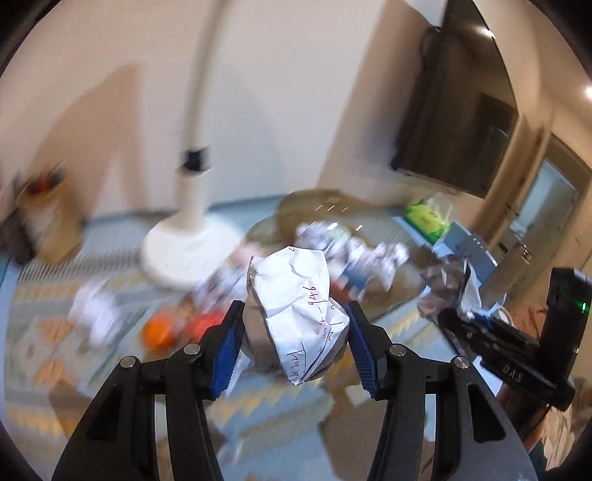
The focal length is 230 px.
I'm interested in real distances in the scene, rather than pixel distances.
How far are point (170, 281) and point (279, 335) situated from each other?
23.0 cm

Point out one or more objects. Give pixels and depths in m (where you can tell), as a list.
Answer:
- patterned rug [55, 333]
- crumpled paper ball [296, 315]: 0.089 m
- orange ball [159, 331]: 0.192 m

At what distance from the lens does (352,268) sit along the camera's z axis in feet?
1.055

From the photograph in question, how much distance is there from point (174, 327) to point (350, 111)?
47.0cm

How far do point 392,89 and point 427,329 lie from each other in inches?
19.42

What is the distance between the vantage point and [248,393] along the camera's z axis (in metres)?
0.199

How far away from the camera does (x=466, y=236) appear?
54.2 centimetres

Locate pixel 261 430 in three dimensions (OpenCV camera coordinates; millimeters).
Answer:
(-32, 182, 170)

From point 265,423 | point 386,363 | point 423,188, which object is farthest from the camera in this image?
point 423,188

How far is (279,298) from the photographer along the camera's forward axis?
0.091 m

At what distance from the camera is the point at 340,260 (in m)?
0.329

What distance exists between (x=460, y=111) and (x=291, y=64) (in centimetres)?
41.7

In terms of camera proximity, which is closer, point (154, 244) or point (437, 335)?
point (154, 244)

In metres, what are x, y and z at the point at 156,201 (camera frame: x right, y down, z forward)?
(-0.238, -0.080, 0.341)

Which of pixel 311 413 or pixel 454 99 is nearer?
pixel 311 413

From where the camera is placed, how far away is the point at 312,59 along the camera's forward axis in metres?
0.285

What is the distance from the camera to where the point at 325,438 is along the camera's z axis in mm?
175

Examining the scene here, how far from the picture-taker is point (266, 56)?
256 millimetres
